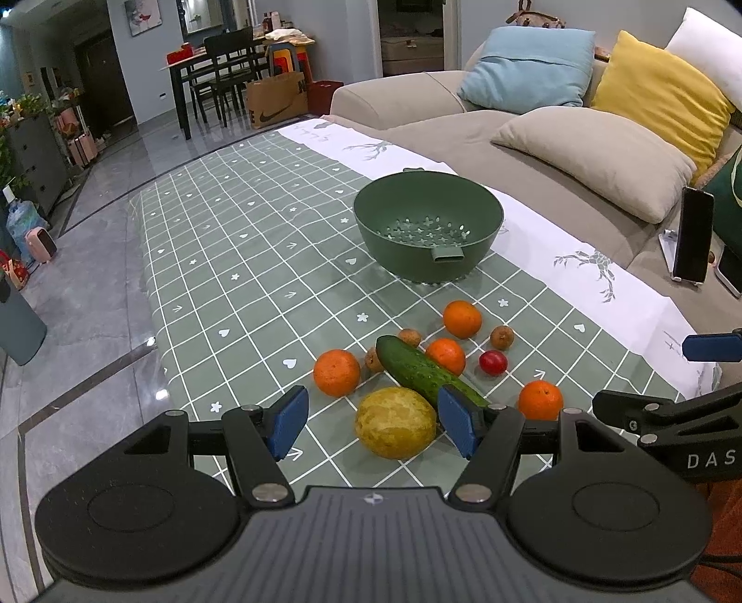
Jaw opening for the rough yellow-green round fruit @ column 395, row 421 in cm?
Around 7 cm.
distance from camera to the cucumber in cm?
Around 31 cm.
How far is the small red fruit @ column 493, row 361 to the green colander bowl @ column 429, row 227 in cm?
Around 26 cm.
